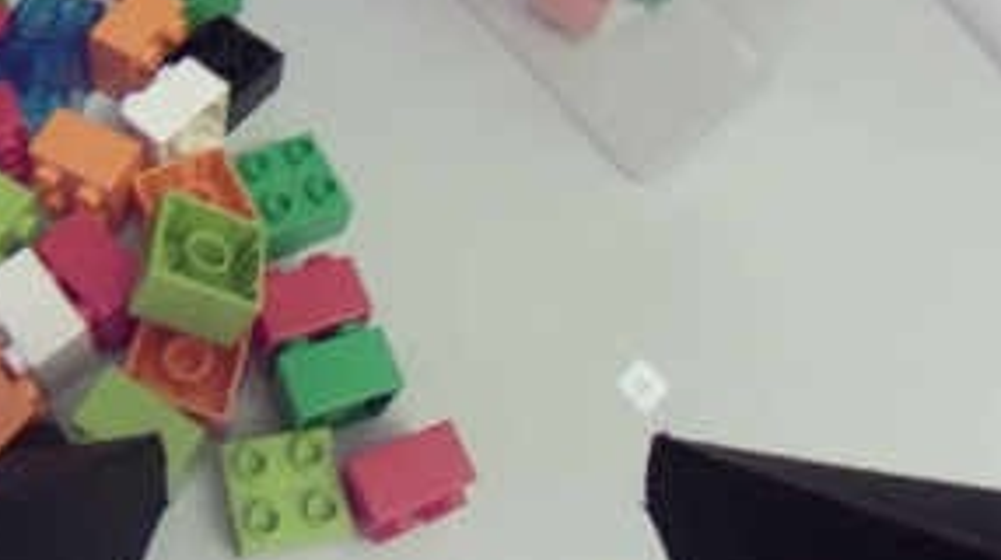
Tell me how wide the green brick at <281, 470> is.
About 3.1 centimeters
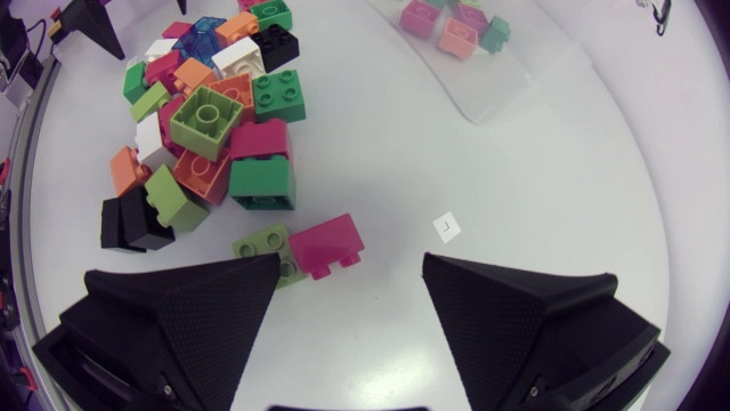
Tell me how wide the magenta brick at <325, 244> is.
About 2.0 centimeters
